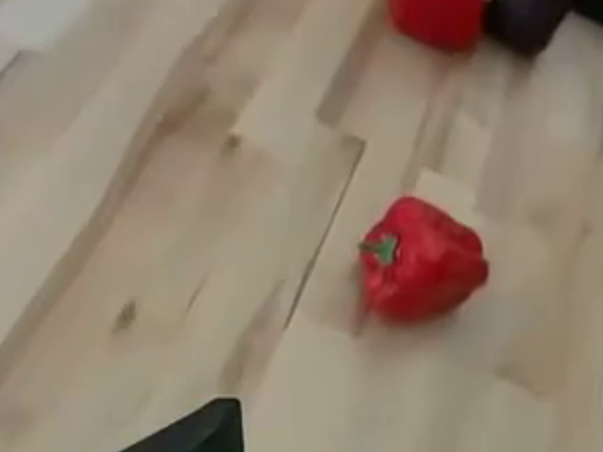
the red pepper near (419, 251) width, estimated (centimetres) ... 7.2
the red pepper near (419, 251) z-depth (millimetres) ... 385
